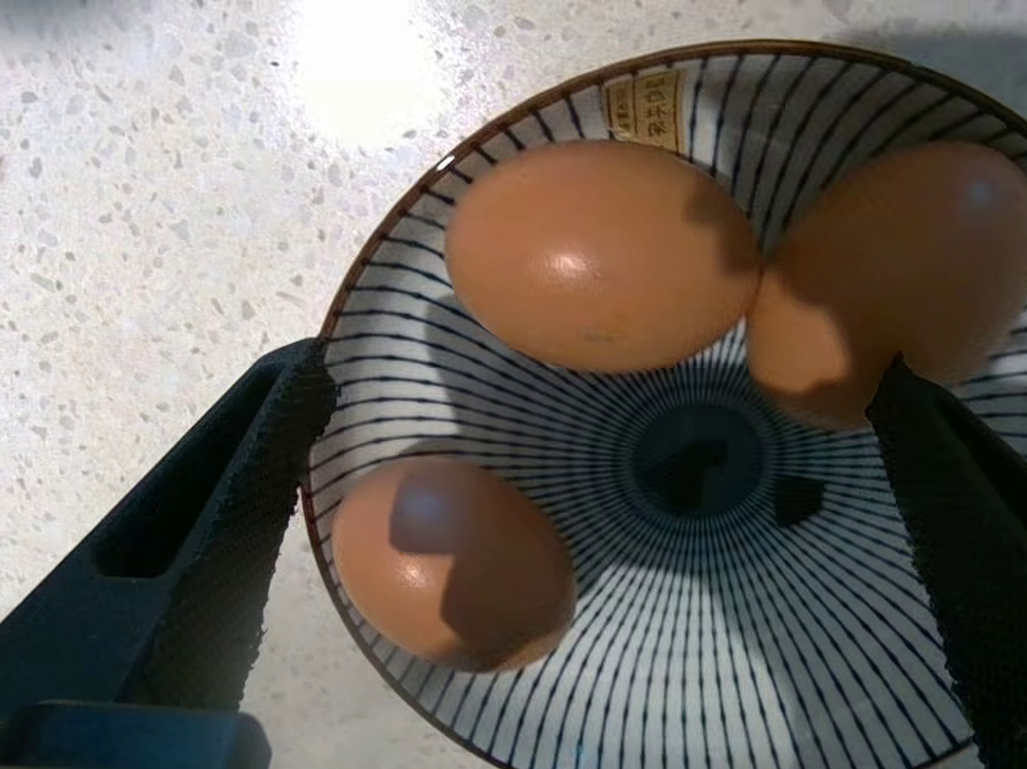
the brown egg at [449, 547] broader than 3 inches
No.
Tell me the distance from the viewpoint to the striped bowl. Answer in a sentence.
From the lens, the striped bowl is about 7.8 inches away.
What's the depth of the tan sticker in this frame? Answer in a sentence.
From where the picture was taken, the tan sticker is about 5.5 inches away.
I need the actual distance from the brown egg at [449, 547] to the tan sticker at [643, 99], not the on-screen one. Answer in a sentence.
The direct distance between the brown egg at [449, 547] and the tan sticker at [643, 99] works out to 3.8 inches.
